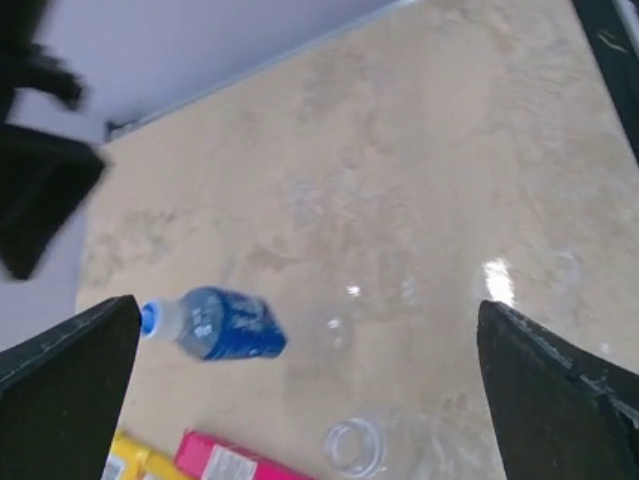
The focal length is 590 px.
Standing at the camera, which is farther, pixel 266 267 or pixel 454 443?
pixel 266 267

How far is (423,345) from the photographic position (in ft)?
1.77

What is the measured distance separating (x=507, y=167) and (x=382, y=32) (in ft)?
0.87

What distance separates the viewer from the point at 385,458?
1.698ft

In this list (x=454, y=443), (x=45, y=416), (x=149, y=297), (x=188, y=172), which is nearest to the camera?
(x=45, y=416)

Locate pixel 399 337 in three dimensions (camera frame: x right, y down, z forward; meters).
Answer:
(0.075, 0.092, 0.554)

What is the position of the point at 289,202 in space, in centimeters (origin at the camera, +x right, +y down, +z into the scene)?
(-3.5, -4.4, 68.7)

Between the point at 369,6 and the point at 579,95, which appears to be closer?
the point at 579,95

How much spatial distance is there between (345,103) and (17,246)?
494 mm

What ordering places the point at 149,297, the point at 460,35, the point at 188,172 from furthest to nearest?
the point at 188,172, the point at 149,297, the point at 460,35

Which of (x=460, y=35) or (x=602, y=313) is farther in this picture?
(x=460, y=35)

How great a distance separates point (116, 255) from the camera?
0.81 metres

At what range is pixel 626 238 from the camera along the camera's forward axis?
48.5 cm

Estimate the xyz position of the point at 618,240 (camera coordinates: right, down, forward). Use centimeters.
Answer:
(25.4, 0.0, 48.7)

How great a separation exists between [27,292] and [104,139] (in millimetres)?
304

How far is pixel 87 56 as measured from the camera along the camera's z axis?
845 mm

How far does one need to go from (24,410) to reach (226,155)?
69.6 cm

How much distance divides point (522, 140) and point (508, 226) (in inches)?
3.63

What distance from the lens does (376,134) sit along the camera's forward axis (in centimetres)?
66.1

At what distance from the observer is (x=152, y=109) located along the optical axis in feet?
3.10

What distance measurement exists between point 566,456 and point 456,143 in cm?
53.8

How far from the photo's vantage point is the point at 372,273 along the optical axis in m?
0.59

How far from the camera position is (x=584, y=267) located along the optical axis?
494 mm
